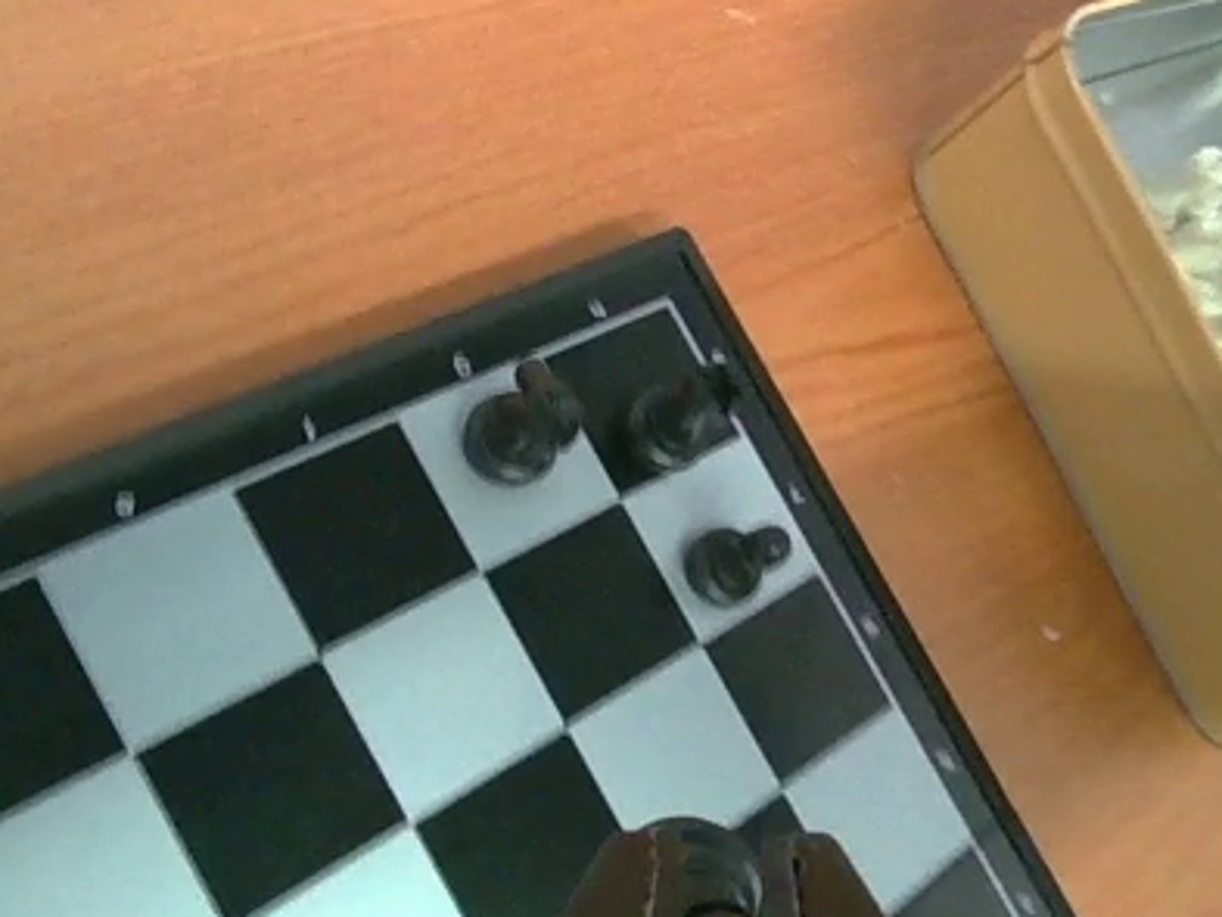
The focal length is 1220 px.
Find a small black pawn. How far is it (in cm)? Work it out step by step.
Pixel: (729, 561)
Edges: (698, 592), (762, 529)
Apparent size = √((762 − 698)² + (592 − 529)²) = 90 px
Physical size ≈ 1.7 cm
Distance from the camera = focal length × physical size / apparent size = 1220 × 1.7 / 90 = 23.0 cm
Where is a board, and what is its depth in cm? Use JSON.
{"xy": [209, 760], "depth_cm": 18.9}
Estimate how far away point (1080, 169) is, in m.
0.274
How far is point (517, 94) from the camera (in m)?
0.271
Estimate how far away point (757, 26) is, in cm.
30.9
